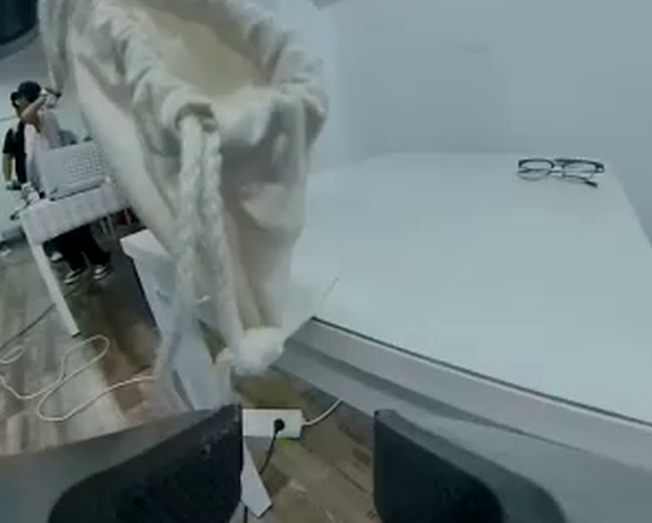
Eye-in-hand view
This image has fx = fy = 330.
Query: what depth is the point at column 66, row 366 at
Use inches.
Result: 55.5 in from the camera.
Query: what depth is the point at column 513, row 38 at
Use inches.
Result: 29.5 in from the camera.
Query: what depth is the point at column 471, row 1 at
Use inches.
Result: 30.3 in from the camera.
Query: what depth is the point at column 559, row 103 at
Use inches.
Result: 29.5 in from the camera.
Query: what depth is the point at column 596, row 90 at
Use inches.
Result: 26.3 in from the camera.
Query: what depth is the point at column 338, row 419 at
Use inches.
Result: 41.8 in from the camera.
